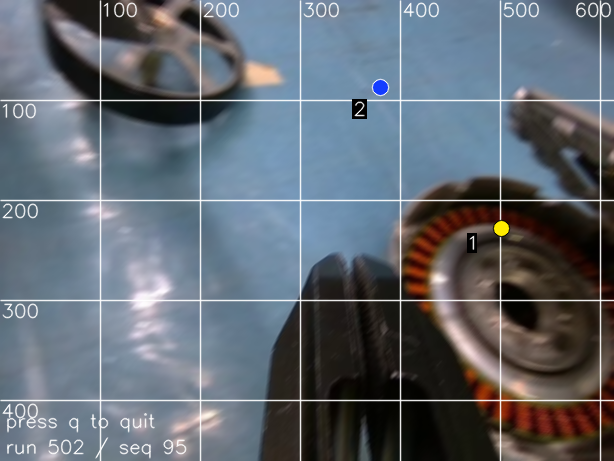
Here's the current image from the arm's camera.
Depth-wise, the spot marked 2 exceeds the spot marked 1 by 9cm.
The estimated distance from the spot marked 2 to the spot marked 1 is 13cm.
